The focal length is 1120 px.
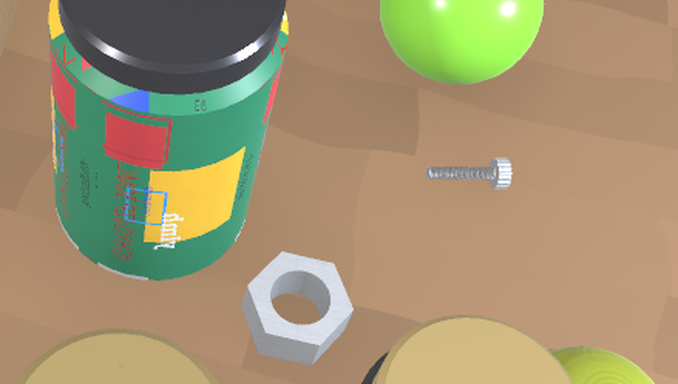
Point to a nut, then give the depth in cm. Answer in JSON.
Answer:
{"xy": [303, 284], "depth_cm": 47.3}

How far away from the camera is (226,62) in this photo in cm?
36.0

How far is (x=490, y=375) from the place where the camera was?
0.31 meters

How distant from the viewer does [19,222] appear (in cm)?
47.3

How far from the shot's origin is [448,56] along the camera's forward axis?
51.7 centimetres

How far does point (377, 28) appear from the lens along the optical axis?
1.876 feet
